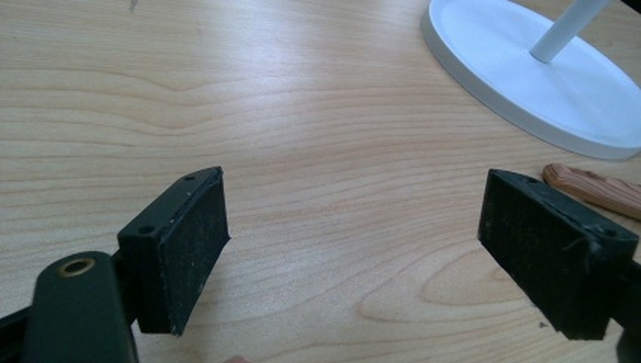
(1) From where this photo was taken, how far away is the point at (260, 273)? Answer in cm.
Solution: approximately 11.6cm
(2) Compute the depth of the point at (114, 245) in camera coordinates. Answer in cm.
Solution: approximately 10.8cm
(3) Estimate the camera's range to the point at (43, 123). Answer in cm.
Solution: approximately 12.7cm
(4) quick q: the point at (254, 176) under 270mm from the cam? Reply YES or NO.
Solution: YES
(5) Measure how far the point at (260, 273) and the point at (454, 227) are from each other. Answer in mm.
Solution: approximately 92mm
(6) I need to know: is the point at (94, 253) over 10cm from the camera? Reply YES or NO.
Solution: NO
